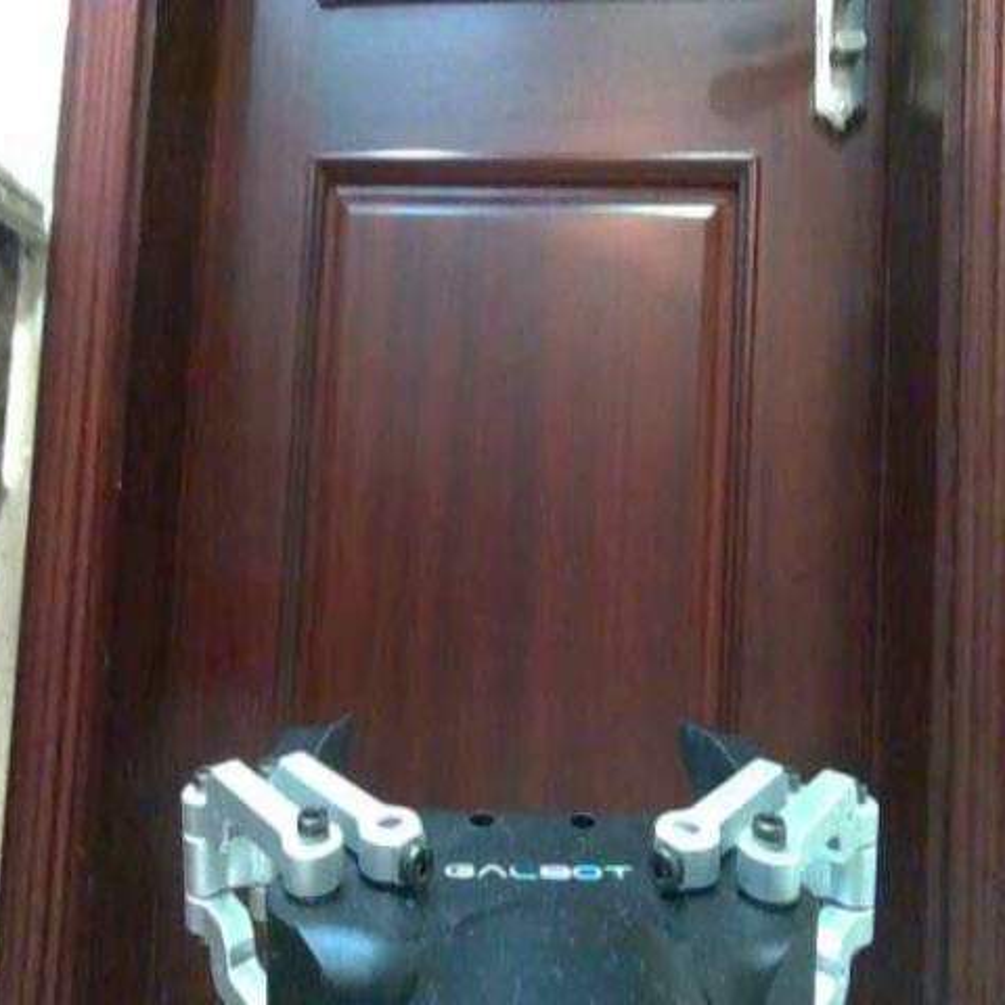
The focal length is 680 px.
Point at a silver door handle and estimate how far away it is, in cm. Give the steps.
Position in the image: (840, 59)
Edge pixels: (815, 67), (867, 67)
Size in the image = 867 - 815 = 52 px
Real size ≈ 4.6 cm
Depth = focal length · real size / size in the image = 680 · 4.6 / 52 = 60.2 cm
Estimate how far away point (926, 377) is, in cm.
54.1
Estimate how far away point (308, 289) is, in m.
0.698
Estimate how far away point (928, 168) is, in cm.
55.1
